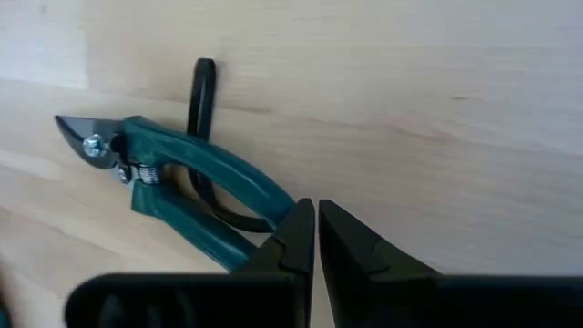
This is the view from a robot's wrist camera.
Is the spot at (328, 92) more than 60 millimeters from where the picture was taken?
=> Yes.
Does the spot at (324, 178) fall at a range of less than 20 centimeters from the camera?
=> Yes.
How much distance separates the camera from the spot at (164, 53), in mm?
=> Roughly 141 millimeters.
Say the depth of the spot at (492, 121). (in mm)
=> Roughly 96 millimeters.
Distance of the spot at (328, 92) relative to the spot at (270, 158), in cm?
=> I'd say 3.7 centimeters.
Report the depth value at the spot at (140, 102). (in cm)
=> The spot at (140, 102) sits about 15.0 centimeters away.
